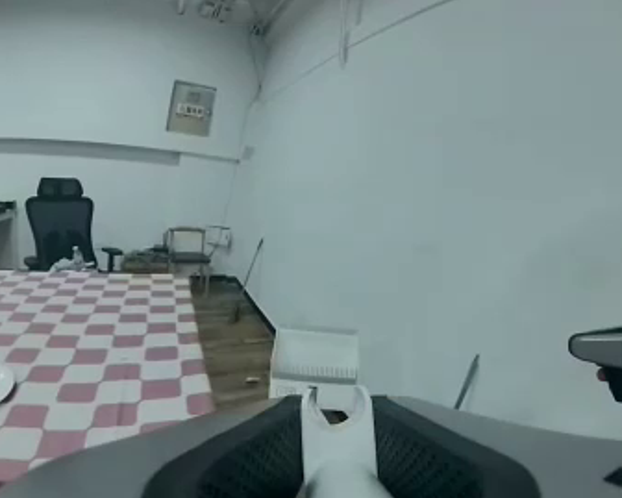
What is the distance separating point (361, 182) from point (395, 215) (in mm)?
302

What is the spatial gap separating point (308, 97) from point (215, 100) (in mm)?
1441

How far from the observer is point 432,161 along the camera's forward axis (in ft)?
3.336

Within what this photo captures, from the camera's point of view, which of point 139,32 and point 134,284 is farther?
point 139,32

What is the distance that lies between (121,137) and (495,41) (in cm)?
309.7

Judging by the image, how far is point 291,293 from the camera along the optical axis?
6.575 feet

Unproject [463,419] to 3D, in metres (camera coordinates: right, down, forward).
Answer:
(0.051, 0.057, 0.077)

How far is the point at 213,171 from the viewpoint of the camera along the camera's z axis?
9.951ft

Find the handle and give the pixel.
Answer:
(328, 478)

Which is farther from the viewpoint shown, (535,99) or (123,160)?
(123,160)

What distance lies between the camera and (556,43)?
57.4 centimetres

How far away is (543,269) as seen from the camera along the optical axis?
2.117 feet

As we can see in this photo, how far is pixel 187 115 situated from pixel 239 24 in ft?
4.018

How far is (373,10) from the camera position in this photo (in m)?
1.353

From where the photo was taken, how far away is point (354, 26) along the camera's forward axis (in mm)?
1509

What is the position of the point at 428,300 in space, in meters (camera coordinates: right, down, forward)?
(0.445, 0.196, 0.997)

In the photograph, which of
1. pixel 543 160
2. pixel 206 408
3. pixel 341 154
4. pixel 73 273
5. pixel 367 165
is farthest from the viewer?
pixel 341 154

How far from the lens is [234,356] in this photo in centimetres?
189.9
